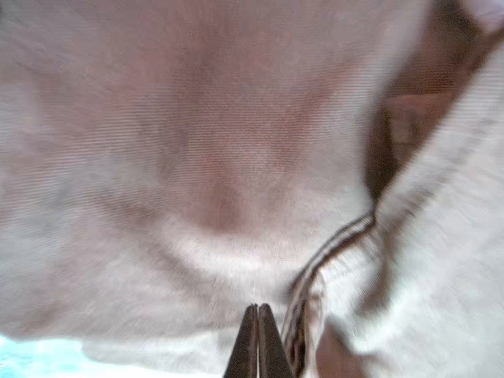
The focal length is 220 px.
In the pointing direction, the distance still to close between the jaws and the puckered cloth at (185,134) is 5.8 cm.
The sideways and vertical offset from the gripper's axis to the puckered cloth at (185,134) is 3.8 cm left and 6.1 cm up.
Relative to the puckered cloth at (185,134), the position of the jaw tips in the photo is lower.
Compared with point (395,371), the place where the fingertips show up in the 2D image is higher.
